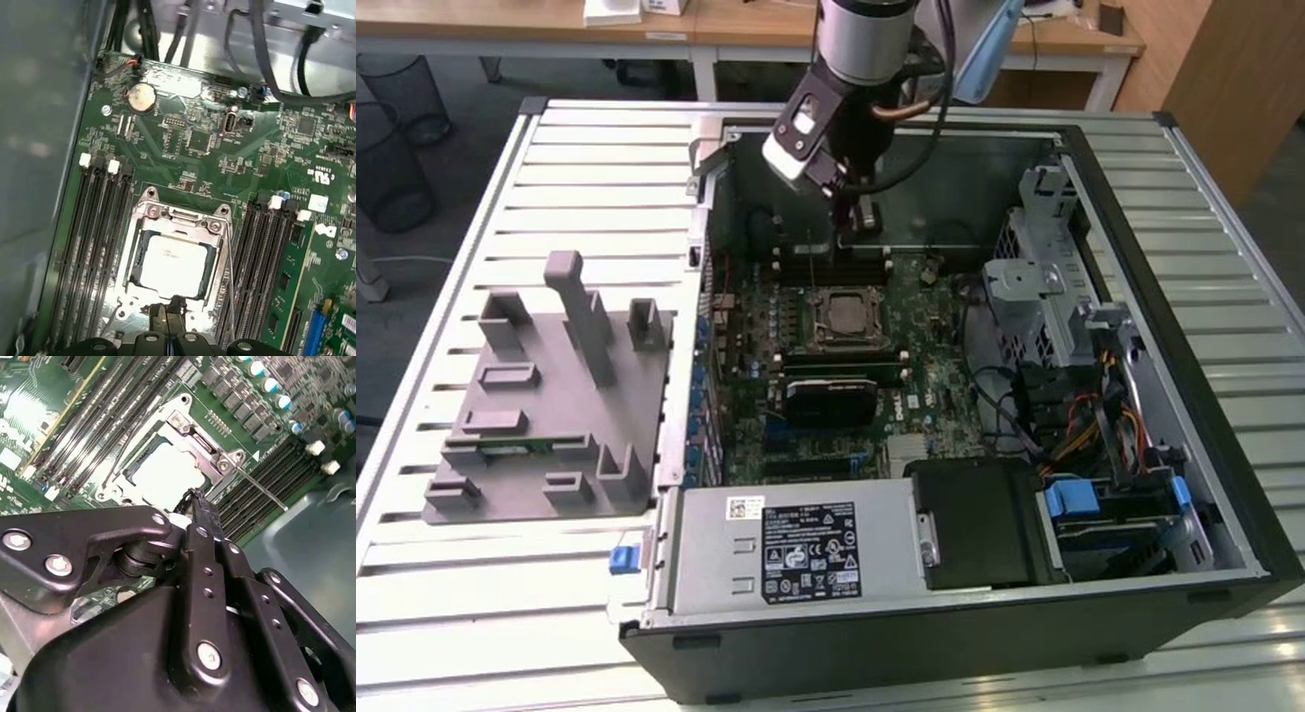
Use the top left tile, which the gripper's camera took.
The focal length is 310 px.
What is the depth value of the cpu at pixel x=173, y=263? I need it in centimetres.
around 22.6 cm
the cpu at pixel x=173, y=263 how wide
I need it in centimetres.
around 4.4 cm
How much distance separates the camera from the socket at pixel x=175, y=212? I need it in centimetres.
around 22.7 cm
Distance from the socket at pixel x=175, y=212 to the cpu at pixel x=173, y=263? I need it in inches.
around 1.5 in
